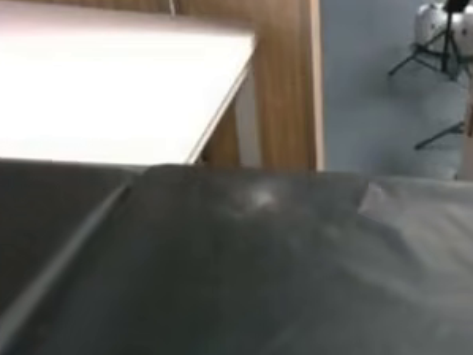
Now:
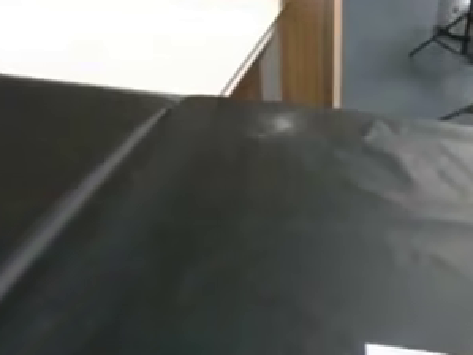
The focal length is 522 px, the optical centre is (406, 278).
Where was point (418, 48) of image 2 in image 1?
[397, 67]
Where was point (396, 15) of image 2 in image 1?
[372, 34]
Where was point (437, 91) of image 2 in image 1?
[418, 110]
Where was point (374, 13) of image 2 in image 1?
[350, 33]
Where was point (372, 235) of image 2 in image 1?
[380, 347]
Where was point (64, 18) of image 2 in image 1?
[9, 75]
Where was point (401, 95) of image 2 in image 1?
[383, 117]
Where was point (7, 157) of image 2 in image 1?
out of view
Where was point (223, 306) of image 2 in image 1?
out of view
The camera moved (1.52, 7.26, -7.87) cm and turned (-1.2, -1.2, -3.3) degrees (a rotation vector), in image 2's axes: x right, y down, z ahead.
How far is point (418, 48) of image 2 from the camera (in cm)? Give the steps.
Same point in image 1: (397, 67)
Lens distortion: small
Without the rotation = (397, 67) rotated by (1.2, 1.2, 3.3) degrees = (420, 54)
Shift in y = 54 - 48 = 6 px, too small to triangulate
Depth ≈ 325.1 cm
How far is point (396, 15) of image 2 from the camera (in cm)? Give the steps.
Same point in image 1: (372, 34)
Lens distortion: small
Without the rotation = (372, 34) rotated by (1.2, 1.2, 3.3) degrees = (397, 20)
Shift in y = 20 - 15 = 5 px, too small to triangulate
Depth ≈ 386.7 cm
